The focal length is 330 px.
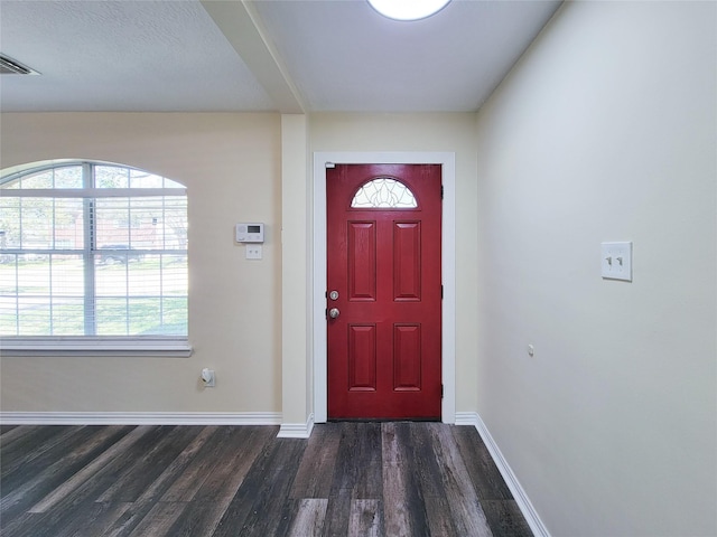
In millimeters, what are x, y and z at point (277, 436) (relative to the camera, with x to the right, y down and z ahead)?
(-585, 1213, 2344)

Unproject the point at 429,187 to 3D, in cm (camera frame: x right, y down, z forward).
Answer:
(54, -62, 249)

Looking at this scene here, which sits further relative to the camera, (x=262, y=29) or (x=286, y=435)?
(x=286, y=435)

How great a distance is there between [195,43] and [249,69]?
11.2 inches

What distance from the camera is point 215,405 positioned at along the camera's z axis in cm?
252

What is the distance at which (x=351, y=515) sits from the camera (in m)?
1.64

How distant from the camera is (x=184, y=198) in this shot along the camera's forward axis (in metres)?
2.53

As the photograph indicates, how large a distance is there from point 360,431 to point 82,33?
9.32ft

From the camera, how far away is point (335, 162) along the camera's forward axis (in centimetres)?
247

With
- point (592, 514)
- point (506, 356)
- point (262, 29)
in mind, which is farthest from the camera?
point (506, 356)

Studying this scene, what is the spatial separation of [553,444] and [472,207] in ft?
5.33

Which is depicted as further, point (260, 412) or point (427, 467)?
point (260, 412)

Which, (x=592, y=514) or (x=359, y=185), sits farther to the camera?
(x=359, y=185)

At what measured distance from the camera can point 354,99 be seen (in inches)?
87.1

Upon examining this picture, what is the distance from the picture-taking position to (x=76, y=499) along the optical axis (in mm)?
1764

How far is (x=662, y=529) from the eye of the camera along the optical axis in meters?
0.88

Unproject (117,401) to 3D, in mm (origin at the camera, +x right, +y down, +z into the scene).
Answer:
(-1879, 1033, 2535)

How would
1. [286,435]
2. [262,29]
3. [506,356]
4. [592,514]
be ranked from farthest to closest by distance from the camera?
[286,435]
[506,356]
[262,29]
[592,514]

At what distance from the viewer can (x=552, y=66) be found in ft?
4.63

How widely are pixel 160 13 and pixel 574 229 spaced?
2021mm

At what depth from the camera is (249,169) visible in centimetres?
248

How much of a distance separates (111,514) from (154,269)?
5.21ft

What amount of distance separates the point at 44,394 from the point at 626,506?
361 centimetres
